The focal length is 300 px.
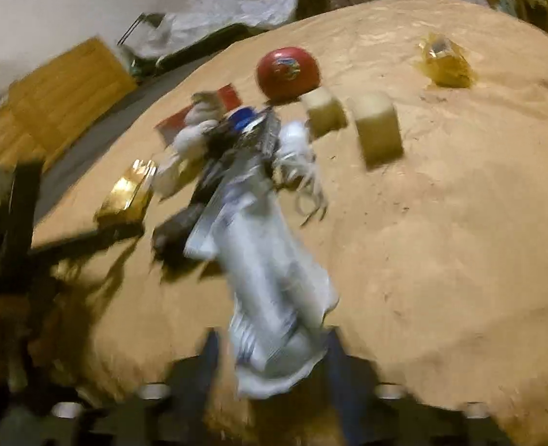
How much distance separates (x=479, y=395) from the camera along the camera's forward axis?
0.085 meters

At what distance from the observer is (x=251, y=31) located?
5.029ft

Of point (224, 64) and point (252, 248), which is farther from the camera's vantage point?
point (224, 64)

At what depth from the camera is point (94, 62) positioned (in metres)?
1.335

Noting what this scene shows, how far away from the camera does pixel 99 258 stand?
278 millimetres

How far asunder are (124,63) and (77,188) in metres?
1.493

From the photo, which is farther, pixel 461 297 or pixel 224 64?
pixel 224 64

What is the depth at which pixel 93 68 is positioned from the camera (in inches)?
52.55

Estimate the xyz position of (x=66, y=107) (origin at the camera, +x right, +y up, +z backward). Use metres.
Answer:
(-1.084, 0.646, -1.210)

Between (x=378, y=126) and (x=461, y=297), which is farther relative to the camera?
(x=378, y=126)

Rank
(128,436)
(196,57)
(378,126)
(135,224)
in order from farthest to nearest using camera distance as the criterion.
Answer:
(196,57) > (135,224) > (378,126) > (128,436)

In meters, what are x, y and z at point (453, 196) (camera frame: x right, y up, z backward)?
(0.110, 0.019, -0.158)

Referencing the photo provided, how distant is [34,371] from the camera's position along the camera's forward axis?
17.1 cm

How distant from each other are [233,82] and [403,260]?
1.893ft

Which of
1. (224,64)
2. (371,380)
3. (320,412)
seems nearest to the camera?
(371,380)

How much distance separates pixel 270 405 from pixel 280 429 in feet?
0.042

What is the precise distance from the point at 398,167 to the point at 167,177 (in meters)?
0.217

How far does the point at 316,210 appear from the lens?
0.628ft

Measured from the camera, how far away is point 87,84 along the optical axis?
4.300 ft

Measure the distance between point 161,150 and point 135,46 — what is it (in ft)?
5.600

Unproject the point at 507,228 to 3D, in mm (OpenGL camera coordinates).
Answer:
(131, 1, -129)

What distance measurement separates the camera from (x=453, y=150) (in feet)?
0.610

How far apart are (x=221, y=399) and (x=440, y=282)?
0.401 ft
